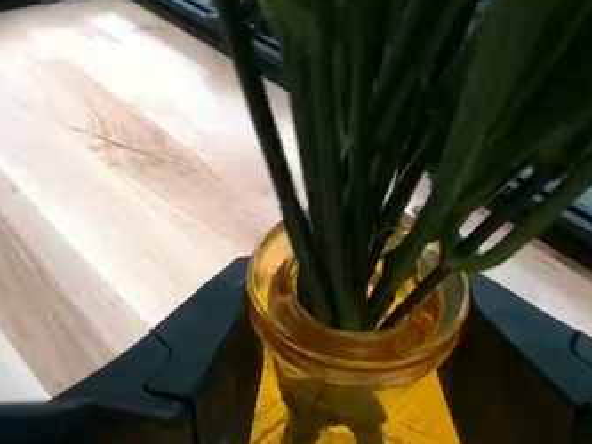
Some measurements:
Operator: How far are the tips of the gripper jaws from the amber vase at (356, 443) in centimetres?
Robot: 2.9
